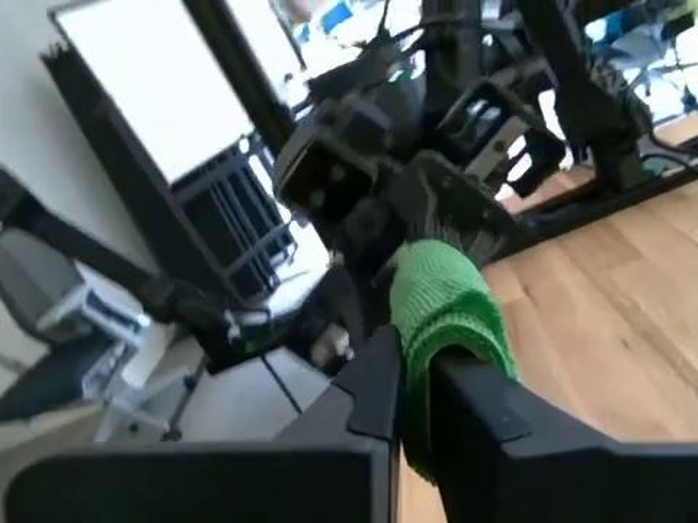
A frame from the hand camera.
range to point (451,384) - 8 cm.
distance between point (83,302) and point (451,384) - 211 cm.
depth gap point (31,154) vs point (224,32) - 195 cm.
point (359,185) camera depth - 24 cm.
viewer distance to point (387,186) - 23 cm.
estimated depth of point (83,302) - 190 cm.
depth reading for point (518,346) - 45 cm.
